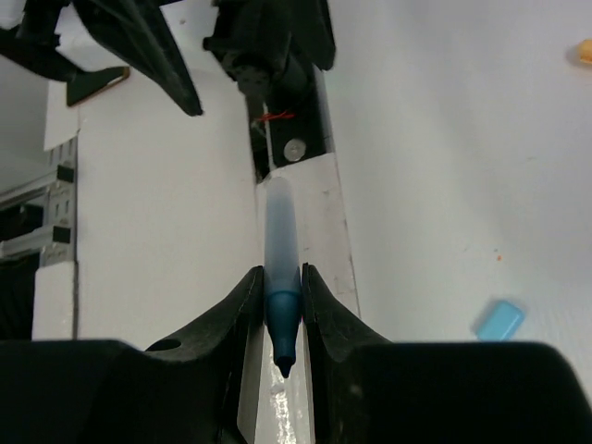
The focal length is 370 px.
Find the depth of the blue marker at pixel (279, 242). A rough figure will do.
Roughly 153 millimetres from the viewpoint.
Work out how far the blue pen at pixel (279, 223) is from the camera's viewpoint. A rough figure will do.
Its depth is about 163 millimetres.
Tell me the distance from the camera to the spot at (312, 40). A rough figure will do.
Roughly 175 millimetres from the viewpoint.
